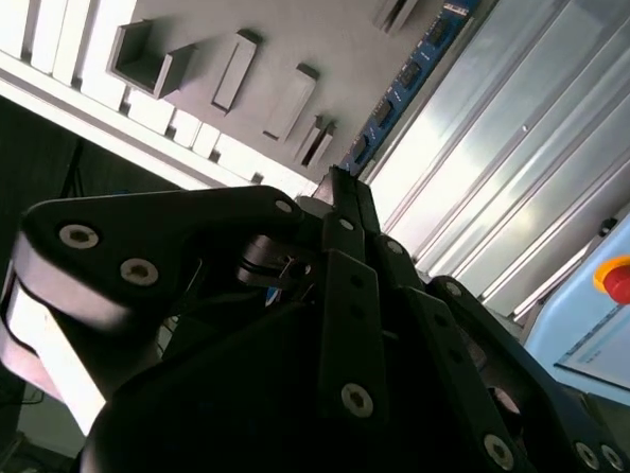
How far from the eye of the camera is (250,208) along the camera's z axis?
10.7cm

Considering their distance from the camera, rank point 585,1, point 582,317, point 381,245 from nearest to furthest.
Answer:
point 381,245, point 585,1, point 582,317

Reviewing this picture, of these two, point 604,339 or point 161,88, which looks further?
point 604,339

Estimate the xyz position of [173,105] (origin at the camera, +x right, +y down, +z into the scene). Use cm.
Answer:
(-11.1, -10.2, 32.5)

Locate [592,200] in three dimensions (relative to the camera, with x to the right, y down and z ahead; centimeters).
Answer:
(22.7, -2.9, 34.0)

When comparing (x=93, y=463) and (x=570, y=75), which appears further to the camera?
(x=570, y=75)

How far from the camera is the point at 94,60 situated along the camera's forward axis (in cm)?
31.5

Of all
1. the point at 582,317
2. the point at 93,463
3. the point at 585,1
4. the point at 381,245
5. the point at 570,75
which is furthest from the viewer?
the point at 582,317

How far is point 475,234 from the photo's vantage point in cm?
36.5

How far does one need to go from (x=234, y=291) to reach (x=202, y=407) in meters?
0.049

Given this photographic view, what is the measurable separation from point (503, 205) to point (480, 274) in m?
0.071

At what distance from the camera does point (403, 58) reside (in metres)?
0.290

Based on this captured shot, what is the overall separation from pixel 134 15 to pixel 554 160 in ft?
1.085

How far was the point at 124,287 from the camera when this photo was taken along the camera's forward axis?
0.070 metres

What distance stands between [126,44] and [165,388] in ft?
0.905

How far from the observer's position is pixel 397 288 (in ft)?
0.357

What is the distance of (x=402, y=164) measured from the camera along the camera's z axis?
0.338 metres

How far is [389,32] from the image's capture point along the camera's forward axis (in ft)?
0.895

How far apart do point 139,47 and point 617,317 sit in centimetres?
43.4

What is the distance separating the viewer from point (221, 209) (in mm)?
101

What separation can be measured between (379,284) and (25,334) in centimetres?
8.2

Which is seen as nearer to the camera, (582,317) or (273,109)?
(273,109)

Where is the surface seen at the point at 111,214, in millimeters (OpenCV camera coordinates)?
(-40, -4, 82)
